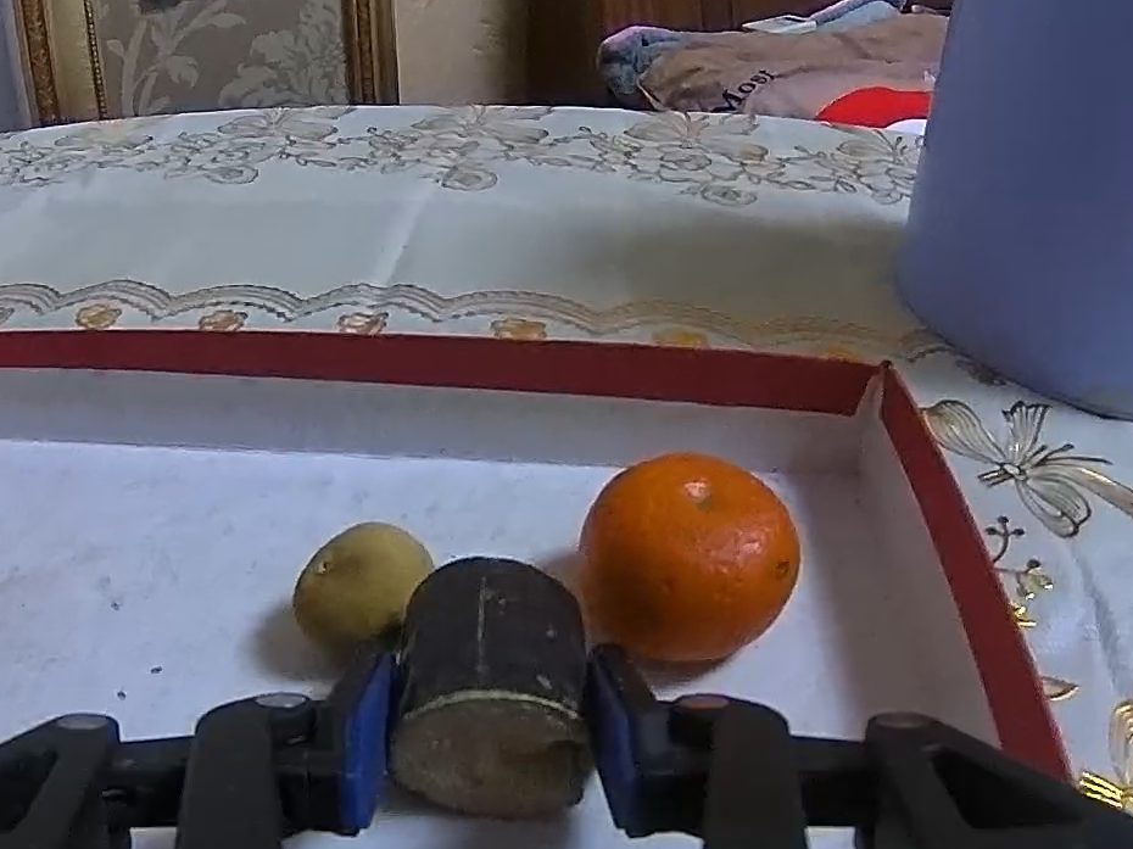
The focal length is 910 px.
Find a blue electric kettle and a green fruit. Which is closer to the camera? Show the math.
Blue electric kettle: pixel (1109, 186), depth: about 23.4 cm
Green fruit: pixel (350, 593), depth: about 17.2 cm
Comparison: 17.2 < 23.4
Answer: green fruit
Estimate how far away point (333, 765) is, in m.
0.09
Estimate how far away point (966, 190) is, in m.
0.28
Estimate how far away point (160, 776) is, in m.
0.09
